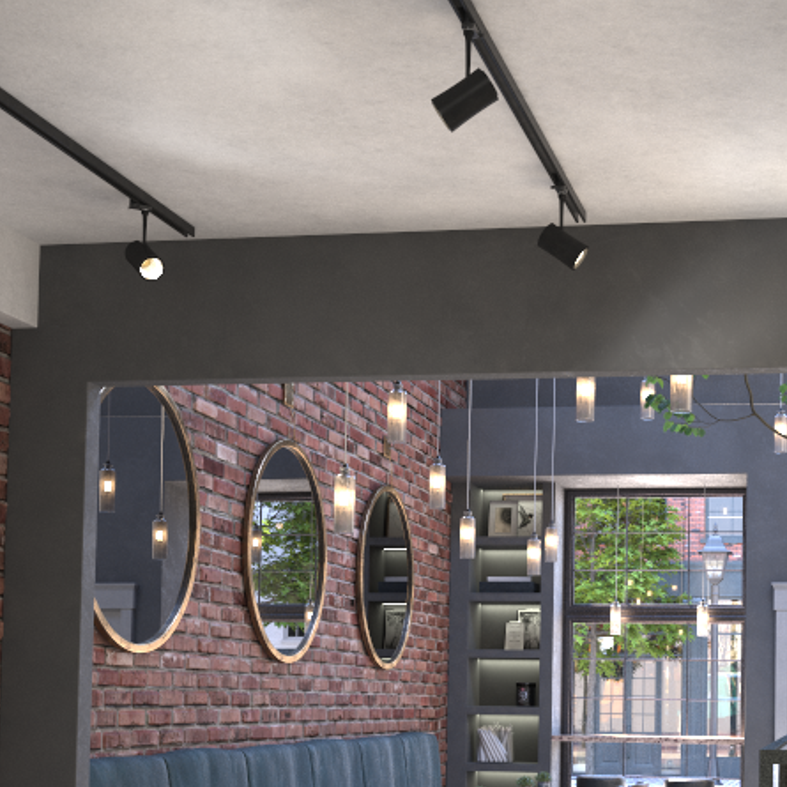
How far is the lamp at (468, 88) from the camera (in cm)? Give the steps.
Opposite edges: (474, 28), (436, 111)
Physical size ≈ 21.3 cm
Apparent size = √((474 - 436)² + (111 - 28)²) = 91 px
Focal length ≈ 1570 px
Depth = focal length · physical size / apparent size = 1570 · 21.3 / 91 = 367.5 cm
